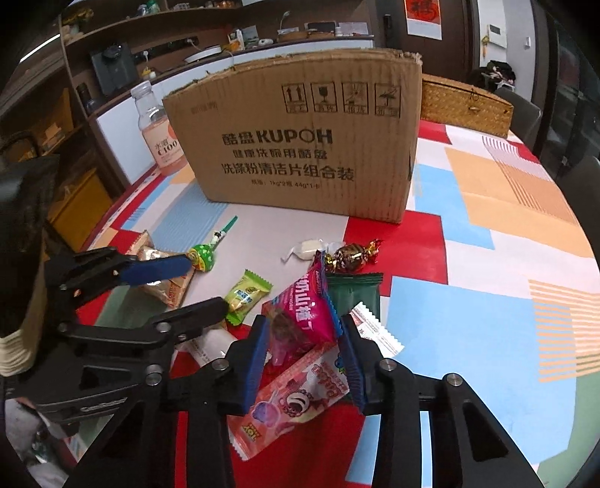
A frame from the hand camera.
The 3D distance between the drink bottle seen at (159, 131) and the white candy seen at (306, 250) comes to 35cm.
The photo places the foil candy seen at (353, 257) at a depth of 18cm.
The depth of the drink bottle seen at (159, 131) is 30cm.
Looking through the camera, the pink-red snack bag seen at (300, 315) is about 12cm away.
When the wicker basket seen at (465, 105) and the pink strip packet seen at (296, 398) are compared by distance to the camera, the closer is the pink strip packet.
